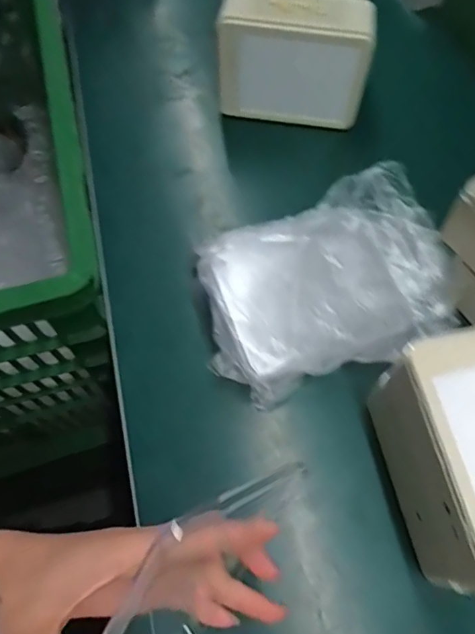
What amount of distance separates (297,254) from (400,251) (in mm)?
88

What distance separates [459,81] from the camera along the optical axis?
1.892 ft

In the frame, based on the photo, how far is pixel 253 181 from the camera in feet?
1.751

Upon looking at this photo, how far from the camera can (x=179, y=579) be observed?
28.7cm

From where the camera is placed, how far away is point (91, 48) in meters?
0.553

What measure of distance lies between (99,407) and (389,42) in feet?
1.899

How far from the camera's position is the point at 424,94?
580 millimetres

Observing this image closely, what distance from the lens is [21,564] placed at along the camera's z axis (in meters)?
0.260

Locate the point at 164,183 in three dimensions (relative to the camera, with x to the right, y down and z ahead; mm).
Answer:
(-72, -132, 493)

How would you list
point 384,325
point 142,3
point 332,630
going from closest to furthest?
point 332,630 → point 384,325 → point 142,3

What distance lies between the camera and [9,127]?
0.804 m

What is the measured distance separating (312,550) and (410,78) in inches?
20.68

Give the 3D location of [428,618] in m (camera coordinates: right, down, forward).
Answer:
(0.132, 0.208, 0.345)

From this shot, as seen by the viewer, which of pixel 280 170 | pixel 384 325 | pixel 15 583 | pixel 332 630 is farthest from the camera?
pixel 280 170

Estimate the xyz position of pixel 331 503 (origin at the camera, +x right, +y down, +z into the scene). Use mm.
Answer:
(69, 136, 365)

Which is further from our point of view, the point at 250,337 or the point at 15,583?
the point at 250,337

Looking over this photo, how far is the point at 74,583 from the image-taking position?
0.783 feet

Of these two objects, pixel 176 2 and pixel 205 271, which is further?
pixel 176 2

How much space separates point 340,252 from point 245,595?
10.16 inches

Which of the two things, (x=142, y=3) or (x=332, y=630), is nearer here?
(x=332, y=630)

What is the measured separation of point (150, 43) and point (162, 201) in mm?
269

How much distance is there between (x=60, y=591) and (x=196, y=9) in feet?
2.508

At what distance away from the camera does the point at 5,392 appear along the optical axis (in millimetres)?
534
